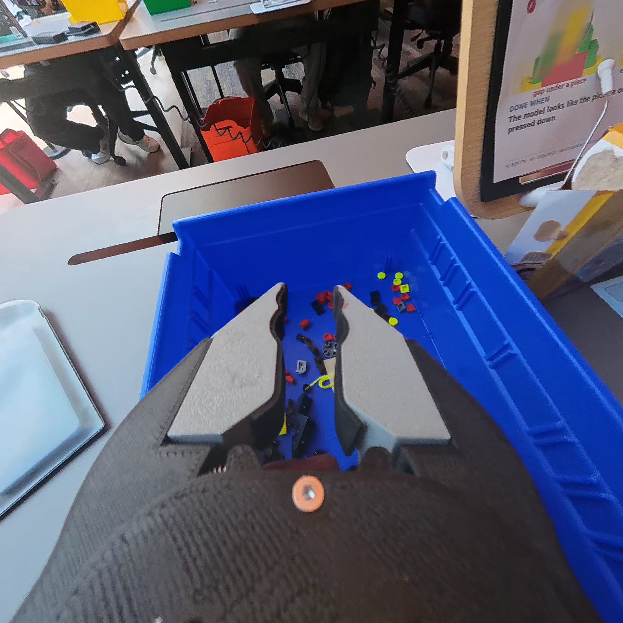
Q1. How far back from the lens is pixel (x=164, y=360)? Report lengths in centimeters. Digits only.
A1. 15

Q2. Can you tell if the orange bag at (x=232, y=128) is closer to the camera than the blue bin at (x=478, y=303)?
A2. No

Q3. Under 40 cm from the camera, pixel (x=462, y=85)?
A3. Yes

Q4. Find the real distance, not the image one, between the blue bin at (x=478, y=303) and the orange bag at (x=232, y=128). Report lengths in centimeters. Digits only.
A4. 173

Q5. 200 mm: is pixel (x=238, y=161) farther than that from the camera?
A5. Yes

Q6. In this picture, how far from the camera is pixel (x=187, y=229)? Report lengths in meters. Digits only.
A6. 0.21

